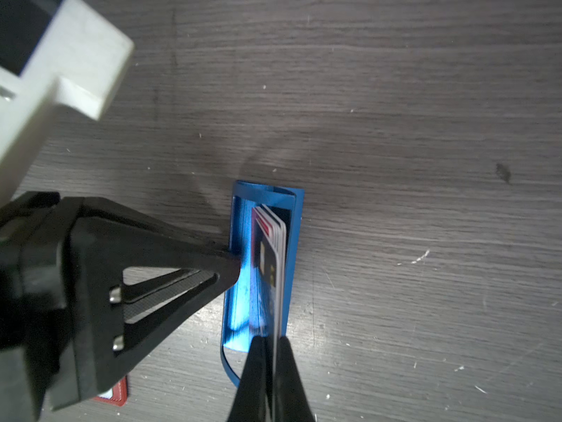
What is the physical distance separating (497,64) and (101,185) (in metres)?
0.258

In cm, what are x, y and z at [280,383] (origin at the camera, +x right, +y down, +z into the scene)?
(0.0, 4.7, 6.9)

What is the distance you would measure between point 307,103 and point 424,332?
15.1cm

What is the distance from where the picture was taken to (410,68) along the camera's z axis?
0.429 feet

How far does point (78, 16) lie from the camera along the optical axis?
0.254 feet

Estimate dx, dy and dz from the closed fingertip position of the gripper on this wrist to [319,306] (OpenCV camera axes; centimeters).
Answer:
(2.6, 0.9, 6.4)

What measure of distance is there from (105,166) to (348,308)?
19.8cm

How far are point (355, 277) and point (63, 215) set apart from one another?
153 millimetres

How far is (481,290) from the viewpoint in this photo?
0.458 ft

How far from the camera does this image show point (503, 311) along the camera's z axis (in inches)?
5.48

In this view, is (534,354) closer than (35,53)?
No

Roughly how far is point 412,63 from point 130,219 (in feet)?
0.553

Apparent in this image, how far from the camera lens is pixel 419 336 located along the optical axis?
0.492ft

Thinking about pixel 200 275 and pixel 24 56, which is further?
pixel 200 275

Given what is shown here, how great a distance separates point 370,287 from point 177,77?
0.586 feet

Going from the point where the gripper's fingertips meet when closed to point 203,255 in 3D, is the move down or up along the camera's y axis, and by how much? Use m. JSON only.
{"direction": "up", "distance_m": 0.030}

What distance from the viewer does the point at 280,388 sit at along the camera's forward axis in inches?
2.67

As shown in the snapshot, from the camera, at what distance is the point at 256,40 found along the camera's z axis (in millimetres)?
143

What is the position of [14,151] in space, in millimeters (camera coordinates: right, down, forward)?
(-91, -19, 79)

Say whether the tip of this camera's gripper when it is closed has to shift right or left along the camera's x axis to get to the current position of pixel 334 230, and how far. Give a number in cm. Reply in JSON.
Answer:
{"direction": "right", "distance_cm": 3.4}

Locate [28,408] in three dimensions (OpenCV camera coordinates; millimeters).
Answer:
(-73, 53, 67)

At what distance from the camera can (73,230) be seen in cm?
8.4

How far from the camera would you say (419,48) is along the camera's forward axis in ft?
0.422

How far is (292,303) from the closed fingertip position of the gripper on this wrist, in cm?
6.8
